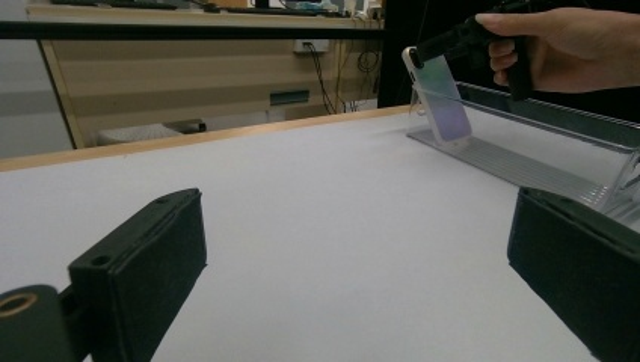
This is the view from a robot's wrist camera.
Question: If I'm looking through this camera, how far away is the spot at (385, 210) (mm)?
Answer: 302

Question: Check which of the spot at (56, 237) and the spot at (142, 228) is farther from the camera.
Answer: spot at (56, 237)

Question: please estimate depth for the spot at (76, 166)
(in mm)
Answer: 347

